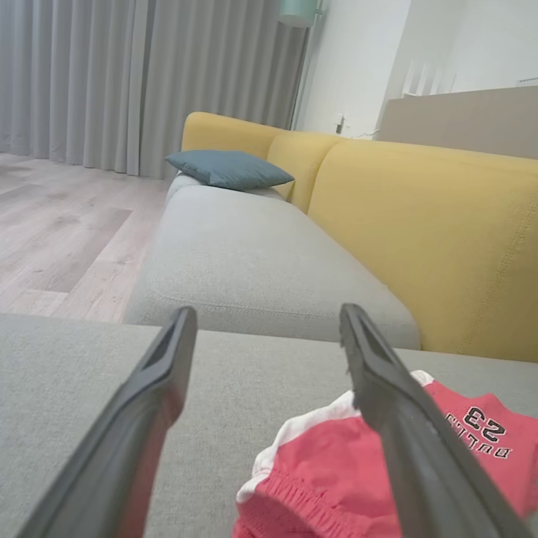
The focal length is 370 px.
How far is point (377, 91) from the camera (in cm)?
182.6
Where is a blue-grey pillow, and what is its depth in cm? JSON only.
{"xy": [233, 170], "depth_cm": 166.1}
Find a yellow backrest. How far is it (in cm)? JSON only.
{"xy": [492, 236], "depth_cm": 64.0}
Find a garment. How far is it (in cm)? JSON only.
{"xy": [316, 492], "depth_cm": 20.3}
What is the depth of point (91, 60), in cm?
311.8
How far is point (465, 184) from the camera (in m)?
0.738
